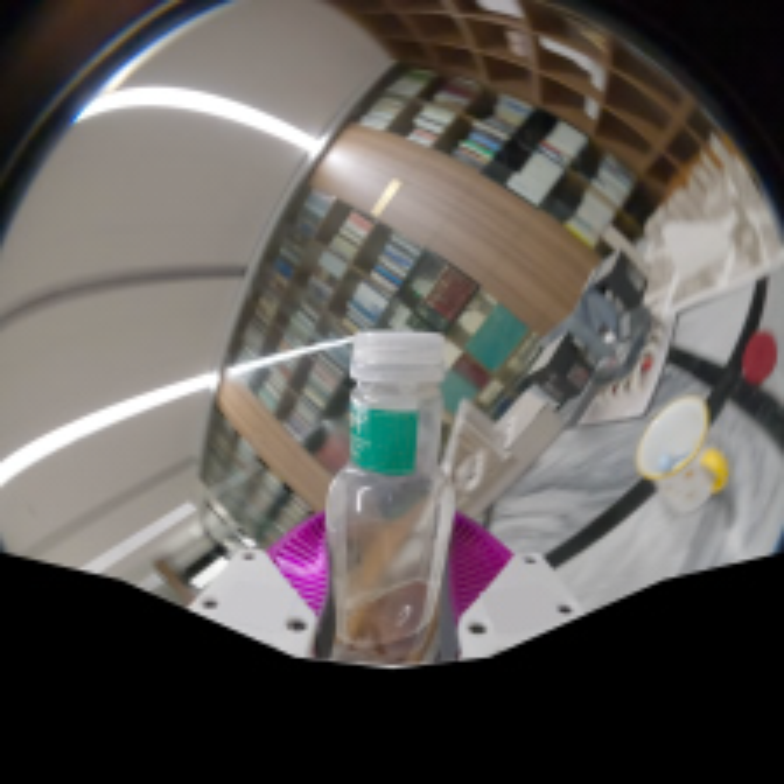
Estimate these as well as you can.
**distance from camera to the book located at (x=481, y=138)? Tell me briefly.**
Roughly 165.5 cm from the viewpoint.

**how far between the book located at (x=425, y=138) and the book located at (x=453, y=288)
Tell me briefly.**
Somewhere around 133.3 cm.

